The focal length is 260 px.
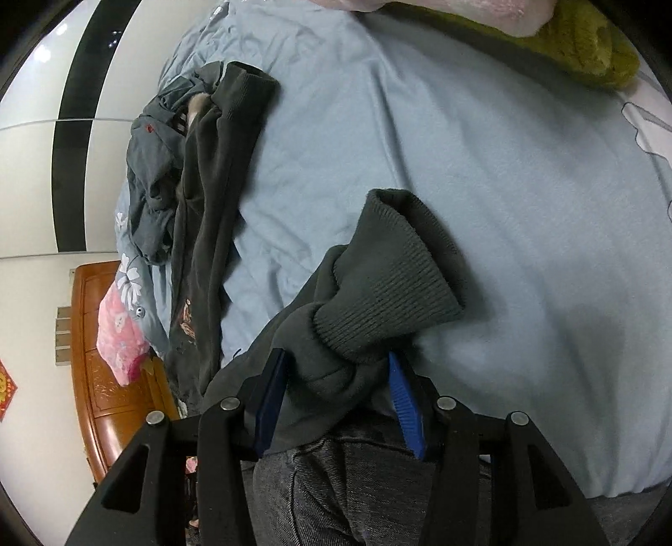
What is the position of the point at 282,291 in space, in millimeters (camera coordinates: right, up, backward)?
(-48, -4, -238)

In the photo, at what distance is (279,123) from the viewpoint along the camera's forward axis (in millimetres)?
208

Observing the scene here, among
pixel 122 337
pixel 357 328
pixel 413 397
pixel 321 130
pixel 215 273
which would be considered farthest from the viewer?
pixel 122 337

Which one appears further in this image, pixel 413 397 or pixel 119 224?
pixel 119 224

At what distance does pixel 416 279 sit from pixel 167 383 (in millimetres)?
1472

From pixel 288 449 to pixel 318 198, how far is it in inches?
6.98

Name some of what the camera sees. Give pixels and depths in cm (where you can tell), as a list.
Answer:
- yellow-green plush blanket (580, 46)
- pants (210, 202): 23.8 cm
- wooden cabinet (90, 378)

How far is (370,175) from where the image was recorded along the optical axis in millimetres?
156

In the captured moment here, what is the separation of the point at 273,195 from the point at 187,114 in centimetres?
32.0

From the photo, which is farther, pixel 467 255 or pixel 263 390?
pixel 467 255

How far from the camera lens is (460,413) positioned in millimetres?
68

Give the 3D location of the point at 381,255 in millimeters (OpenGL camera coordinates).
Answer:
(20, 13, -108)

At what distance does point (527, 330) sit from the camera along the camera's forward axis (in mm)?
101

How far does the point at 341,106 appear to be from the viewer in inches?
6.56

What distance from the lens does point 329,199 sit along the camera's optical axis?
0.184m

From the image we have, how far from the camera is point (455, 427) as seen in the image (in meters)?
0.063

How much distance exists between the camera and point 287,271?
0.230 metres

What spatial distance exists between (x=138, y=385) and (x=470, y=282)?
1.504m
